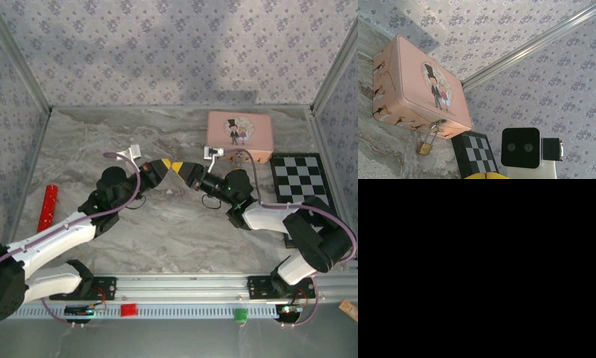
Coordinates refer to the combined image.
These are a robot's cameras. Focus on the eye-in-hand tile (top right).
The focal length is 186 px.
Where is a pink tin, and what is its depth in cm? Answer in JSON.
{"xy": [419, 90], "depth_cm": 38.0}
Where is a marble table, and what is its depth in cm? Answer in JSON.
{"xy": [361, 157], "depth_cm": 30.5}
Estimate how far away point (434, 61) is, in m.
0.497
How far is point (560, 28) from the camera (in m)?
0.743
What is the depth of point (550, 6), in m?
0.654
